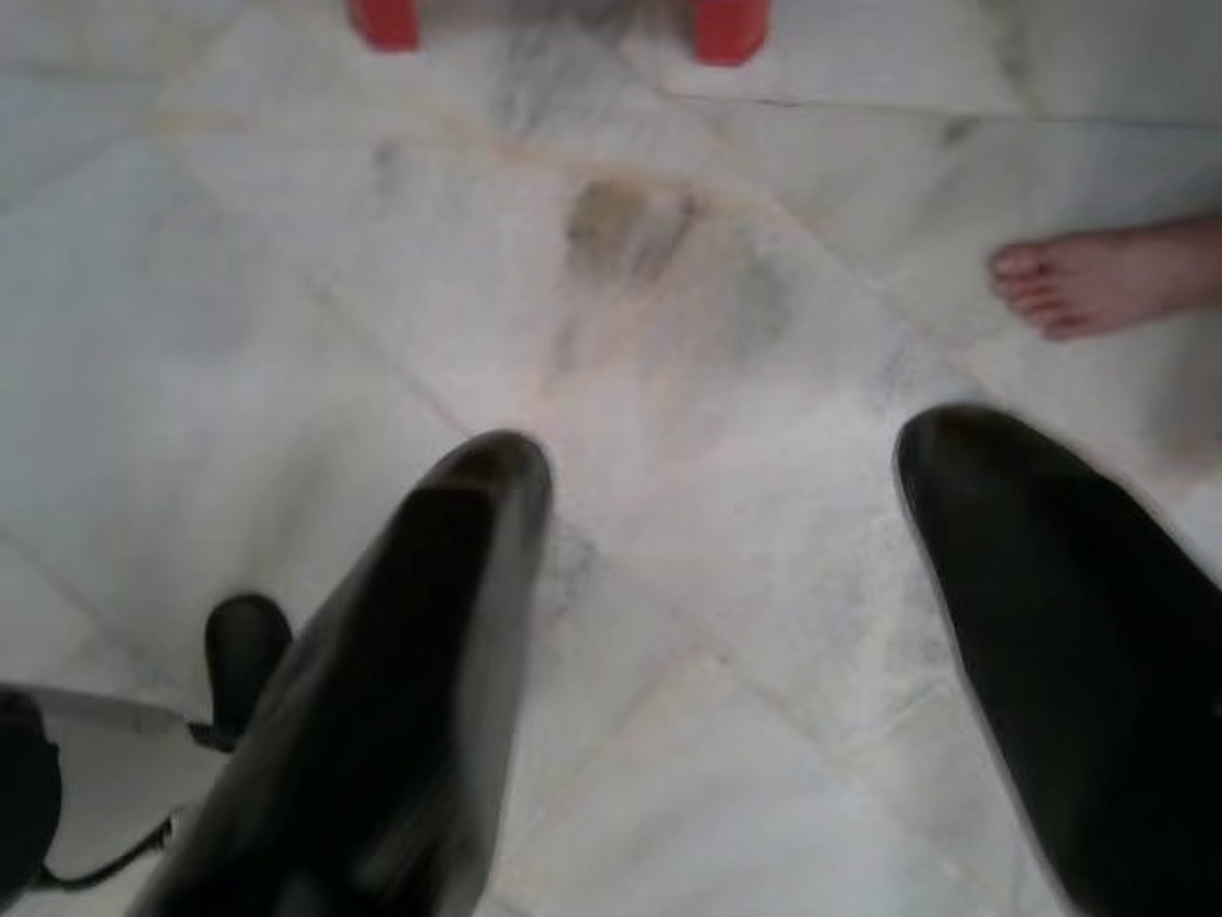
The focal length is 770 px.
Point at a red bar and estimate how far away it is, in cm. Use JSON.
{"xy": [728, 39], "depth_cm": 60.2}
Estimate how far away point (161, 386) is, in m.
0.622
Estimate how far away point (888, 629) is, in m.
0.647
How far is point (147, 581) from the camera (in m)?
0.621
